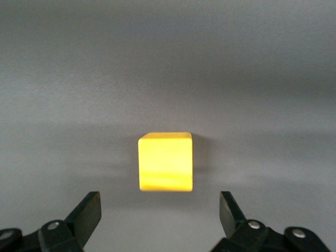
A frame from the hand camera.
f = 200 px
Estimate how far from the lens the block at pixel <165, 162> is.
The block at pixel <165, 162> sits about 7 inches away.

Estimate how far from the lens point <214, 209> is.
Point <214, 209> sits about 9 inches away.

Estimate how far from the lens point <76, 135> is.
Point <76, 135> sits about 9 inches away.

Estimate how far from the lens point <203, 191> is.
Point <203, 191> sits about 9 inches away.

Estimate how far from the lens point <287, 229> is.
Point <287, 229> sits about 4 inches away.

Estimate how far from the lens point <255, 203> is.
Point <255, 203> sits about 9 inches away.

